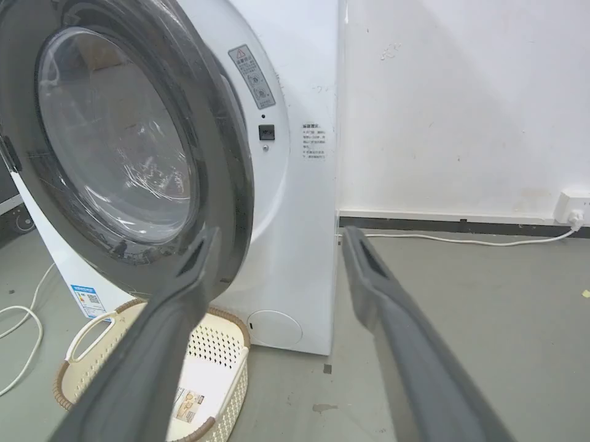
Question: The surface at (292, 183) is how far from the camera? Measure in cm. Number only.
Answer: 43.7

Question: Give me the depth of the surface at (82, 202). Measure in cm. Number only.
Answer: 50.7

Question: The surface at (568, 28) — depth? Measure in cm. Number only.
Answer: 72.5

